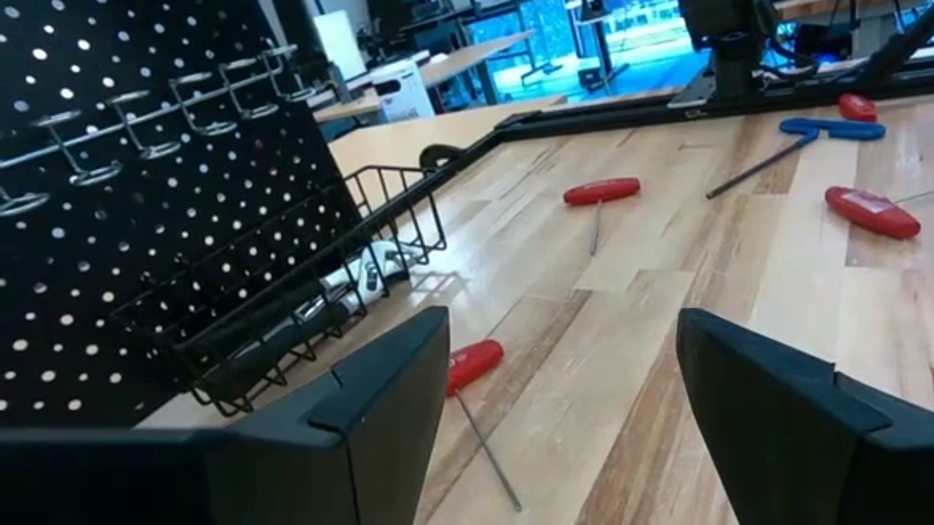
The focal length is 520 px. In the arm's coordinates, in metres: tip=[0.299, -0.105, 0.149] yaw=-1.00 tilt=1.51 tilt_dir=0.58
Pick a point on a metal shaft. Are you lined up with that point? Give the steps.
Metal shaft: at (498, 469)
Going straight down, the gripper lands: below the image
Error right in the image ≈ -0.052 m
Error up in the image ≈ 0.107 m
Image right, in the arm's axes = (cos(yaw), sin(yaw)) = (cos(-1.00), sin(-1.00)) = (0.540, -0.841)
Image up, in the arm's axes = (-sin(yaw), cos(yaw)) = (0.841, 0.540)
Move = error right · image right + error up · image up = -0.052 · (0.540, -0.841) + 0.107 · (0.841, 0.540) = (0.062, 0.102) m
Goal = tip + move = (0.299, -0.105) + (0.062, 0.102) = (0.361, -0.003) m
Length of the move = √(0.062² + 0.102²) = 0.119 m
Lined up (within 0.02 m)? 0.119 ≥ 0.02, so no
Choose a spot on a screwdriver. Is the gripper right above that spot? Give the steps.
Screwdriver: at (870, 211)
Going straight down, the gripper lands: below the image
Error right in the image ≈ 0.214 m
Error up in the image ≈ 0.238 m
Image right, in the arm's axes = (cos(yaw), sin(yaw)) = (cos(-1.00), sin(-1.00)) = (0.540, -0.841)
Image up, in the arm's axes = (-sin(yaw), cos(yaw)) = (0.841, 0.540)
Move = error right · image right + error up · image up = 0.214 · (0.540, -0.841) + 0.238 · (0.841, 0.540) = (0.316, -0.051) m
Goal = tip + move = (0.299, -0.105) + (0.316, -0.051) = (0.615, -0.156) m
Length of the move = √(0.316² + (-0.051)²) = 0.320 m
Lined up (within 0.02 m)? 0.320 ≥ 0.02, so no
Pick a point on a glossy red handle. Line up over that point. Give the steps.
Glossy red handle: at (615, 189)
Going straight down, the gripper lands: below the image
Error right in the image ≈ 0.067 m
Error up in the image ≈ 0.405 m
Image right, in the arm's axes = (cos(yaw), sin(yaw)) = (cos(-1.00), sin(-1.00)) = (0.540, -0.841)
Image up, in the arm's axes = (-sin(yaw), cos(yaw)) = (0.841, 0.540)
Move = error right · image right + error up · image up = 0.067 · (0.540, -0.841) + 0.405 · (0.841, 0.540) = (0.377, 0.162) m
Goal = tip + move = (0.299, -0.105) + (0.377, 0.162) = (0.676, 0.057) m
Length of the move = √(0.377² + 0.162²) = 0.410 m
Already lined up (within 0.02 m)? 0.410 ≥ 0.02, so no
